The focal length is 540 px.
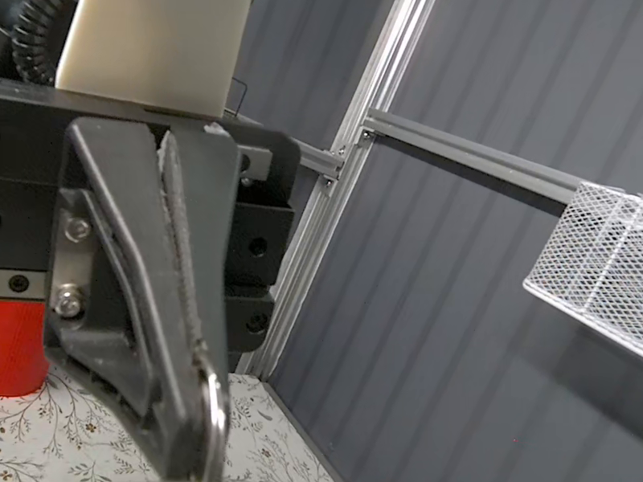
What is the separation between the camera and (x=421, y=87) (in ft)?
2.906

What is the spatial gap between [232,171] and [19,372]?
0.580 meters

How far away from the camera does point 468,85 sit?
823 millimetres

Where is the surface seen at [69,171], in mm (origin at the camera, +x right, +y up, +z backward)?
(-64, 17, -127)

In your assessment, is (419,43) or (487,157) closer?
(487,157)

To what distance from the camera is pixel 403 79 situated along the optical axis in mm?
918

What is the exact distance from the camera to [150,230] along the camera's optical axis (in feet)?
0.366

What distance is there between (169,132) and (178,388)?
0.075 meters

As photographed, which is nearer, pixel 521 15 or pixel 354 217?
pixel 521 15

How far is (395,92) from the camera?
927 mm

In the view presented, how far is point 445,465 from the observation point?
0.722m

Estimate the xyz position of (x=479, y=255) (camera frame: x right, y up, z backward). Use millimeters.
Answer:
(194, -16, -748)

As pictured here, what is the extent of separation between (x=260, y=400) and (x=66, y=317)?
773 millimetres

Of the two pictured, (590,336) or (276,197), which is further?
(590,336)

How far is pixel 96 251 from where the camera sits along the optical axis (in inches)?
5.25

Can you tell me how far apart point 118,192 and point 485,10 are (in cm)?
82.4

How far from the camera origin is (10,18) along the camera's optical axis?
0.212 m

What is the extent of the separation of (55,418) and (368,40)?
0.709 m

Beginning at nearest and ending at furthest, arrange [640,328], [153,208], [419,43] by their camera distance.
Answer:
[153,208], [640,328], [419,43]

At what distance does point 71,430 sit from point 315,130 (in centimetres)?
56.8

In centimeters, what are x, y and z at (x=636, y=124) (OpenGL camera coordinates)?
(32.9, 12.0, -64.9)

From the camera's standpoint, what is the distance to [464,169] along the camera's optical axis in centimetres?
79.4

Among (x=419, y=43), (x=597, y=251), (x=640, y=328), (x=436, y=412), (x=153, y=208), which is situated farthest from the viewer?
(x=419, y=43)
